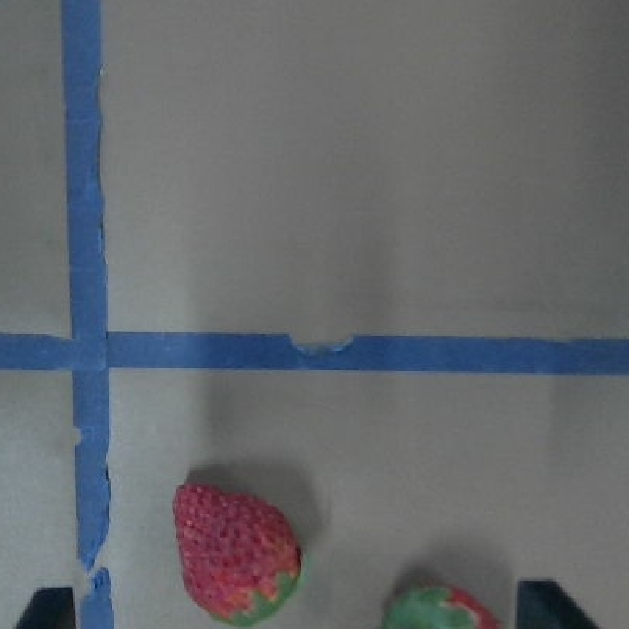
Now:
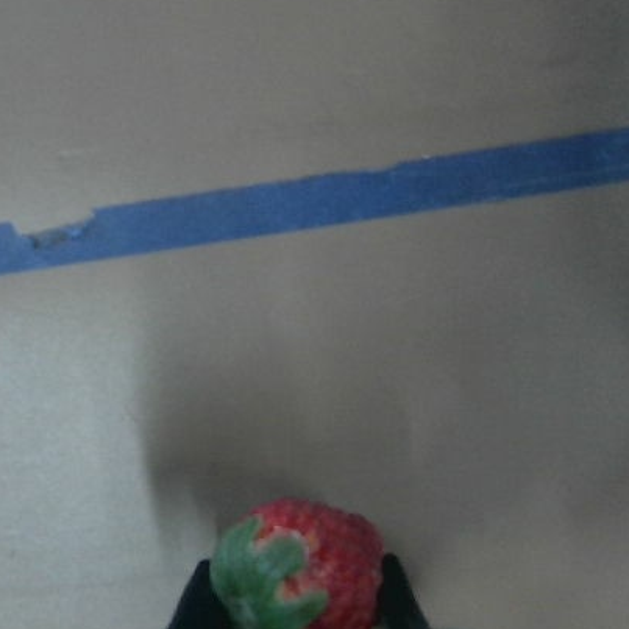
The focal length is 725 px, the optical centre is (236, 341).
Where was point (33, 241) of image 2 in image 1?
[303, 350]
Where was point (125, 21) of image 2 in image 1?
[407, 210]
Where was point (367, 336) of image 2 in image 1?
[530, 455]
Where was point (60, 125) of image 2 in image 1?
[343, 273]
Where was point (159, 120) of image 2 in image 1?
[415, 282]
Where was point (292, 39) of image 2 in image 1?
[521, 243]
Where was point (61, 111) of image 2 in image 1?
[347, 264]
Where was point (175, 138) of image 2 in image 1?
[424, 295]
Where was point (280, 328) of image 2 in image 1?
[468, 440]
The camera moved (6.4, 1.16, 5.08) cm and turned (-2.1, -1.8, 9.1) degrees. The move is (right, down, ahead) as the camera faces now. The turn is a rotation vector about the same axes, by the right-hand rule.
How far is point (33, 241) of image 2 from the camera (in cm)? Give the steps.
In image 1: (303, 350)
Lens distortion: small
Without the rotation = (303, 350) rotated by (2.1, 1.8, -9.1) degrees = (324, 311)
Parallax in x = 324 - 33 = 291 px
Pixels from centre = 324 - 236 = 88 px
Depth = (focal length · move right - pixels from centre · move ahead) / parallax = (725 · 6.4 - 88 · 5.08) / 291 = (4640 - 447.04) / 291 = 4192.96 / 291 = 14.4 cm
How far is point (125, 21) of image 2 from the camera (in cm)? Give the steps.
In image 1: (407, 210)
Lens distortion: small
Without the rotation = (407, 210) rotated by (2.1, 1.8, -9.1) degrees = (407, 154)
Parallax in x = 407 - 125 = 282 px
Pixels from centre = 407 - 236 = 171 px
Depth = (focal length · move right - pixels from centre · move ahead) / parallax = (725 · 6.4 - 171 · 5.08) / 282 = (4640 - 868.68) / 282 = 3771.32 / 282 = 13.4 cm
